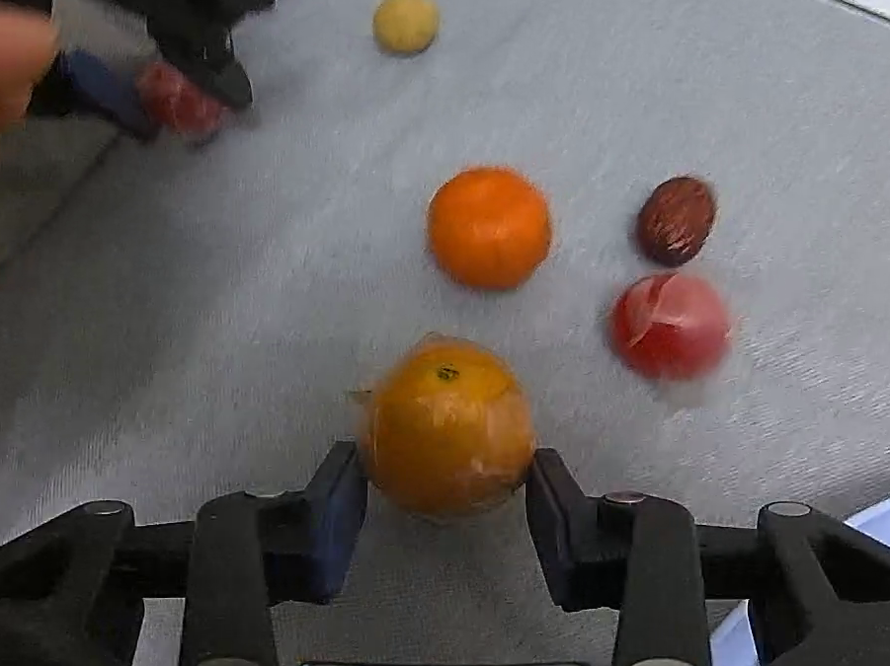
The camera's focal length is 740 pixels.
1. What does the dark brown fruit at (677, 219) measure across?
Roughly 0.9 in
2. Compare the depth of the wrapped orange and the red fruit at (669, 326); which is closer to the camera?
The wrapped orange
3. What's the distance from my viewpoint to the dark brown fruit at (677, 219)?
Roughly 8.6 in
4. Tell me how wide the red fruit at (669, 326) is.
Roughly 1.3 in
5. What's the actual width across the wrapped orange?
Roughly 1.3 in
